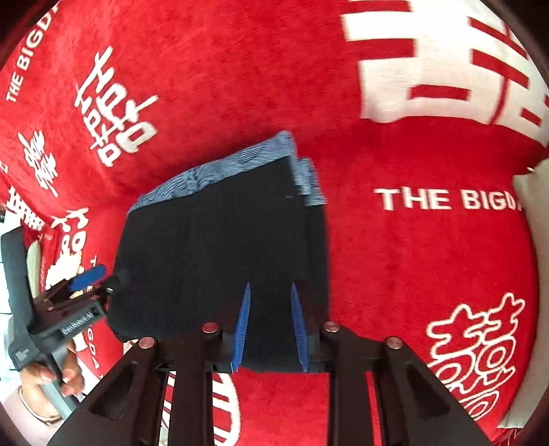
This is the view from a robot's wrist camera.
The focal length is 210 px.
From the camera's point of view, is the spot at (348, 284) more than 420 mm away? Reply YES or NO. NO.
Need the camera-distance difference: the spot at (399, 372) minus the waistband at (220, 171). -159 mm.
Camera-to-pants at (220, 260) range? 190 mm.
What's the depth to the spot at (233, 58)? 124 mm.
